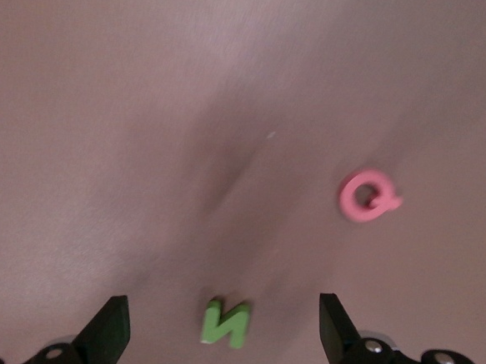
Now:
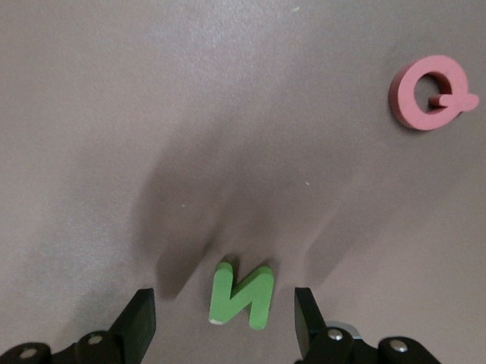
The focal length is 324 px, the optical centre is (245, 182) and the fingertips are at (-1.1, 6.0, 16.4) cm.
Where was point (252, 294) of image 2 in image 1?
[233, 324]
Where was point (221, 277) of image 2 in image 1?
[211, 312]
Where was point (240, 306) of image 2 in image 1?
[224, 332]
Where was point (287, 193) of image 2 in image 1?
[261, 256]
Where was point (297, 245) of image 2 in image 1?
[267, 291]
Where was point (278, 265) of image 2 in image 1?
[253, 305]
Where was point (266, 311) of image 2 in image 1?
[242, 337]
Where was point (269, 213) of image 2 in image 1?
[248, 269]
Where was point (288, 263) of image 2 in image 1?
[260, 304]
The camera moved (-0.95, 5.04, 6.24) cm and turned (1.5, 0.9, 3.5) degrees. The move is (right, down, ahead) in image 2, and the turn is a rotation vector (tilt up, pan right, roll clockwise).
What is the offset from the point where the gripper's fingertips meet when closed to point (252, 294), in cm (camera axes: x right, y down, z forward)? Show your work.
Same point in image 1: (233, 324)
Lens distortion: small
Corrected for the turn = (233, 324) rotated by (-1.5, -0.9, -3.5) degrees = (237, 335)
Disparity in y = 335 - 294 = 41 px
Pixels from centre = 335 - 182 = 153 px
Depth = (focal length · move down - pixels from centre · move ahead) / disparity = (324 · 5.04 - 153 · 6.24) / 41 = (1632.96 - 954.72) / 41 = 678.24 / 41 = 16.5 cm
Right of the camera = (x - centre x) · depth / focal length = (252 - 245) · 16.5 / 324 = 0.4 cm
Down from the camera = (y - centre y) · depth / focal length = (294 - 182) · 16.5 / 324 = 5.7 cm
Offset = (right, down, depth) - fingertips = (0.4, 5.7, 16.5) - (-1.1, 6.0, 16.4) = (1.5, -0.3, 0.1) cm
Is that point where the fingertips would close? yes
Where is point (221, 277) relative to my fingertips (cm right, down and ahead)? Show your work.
Same point in image 1: (211, 312)
Lens distortion: small
Corrected for the turn = (211, 312) rotated by (-1.5, -0.9, -3.5) degrees = (214, 324)
Disparity in y = 324 - 277 = 47 px
Pixels from centre = 324 - 182 = 142 px
Depth = (focal length · move down - pixels from centre · move ahead) / disparity = (324 · 5.04 - 142 · 6.24) / 47 = (1632.96 - 886.08) / 47 = 746.88 / 47 = 15.9 cm
Right of the camera = (x - centre x) · depth / focal length = (221 - 245) · 15.9 / 324 = -1.2 cm
Down from the camera = (y - centre y) · depth / focal length = (277 - 182) · 15.9 / 324 = 4.7 cm
Offset = (right, down, depth) - fingertips = (-1.2, 4.7, 15.9) - (-1.1, 6.0, 16.4) = (-0.1, -1.3, -0.5) cm
Is that point where the fingertips would close? maybe
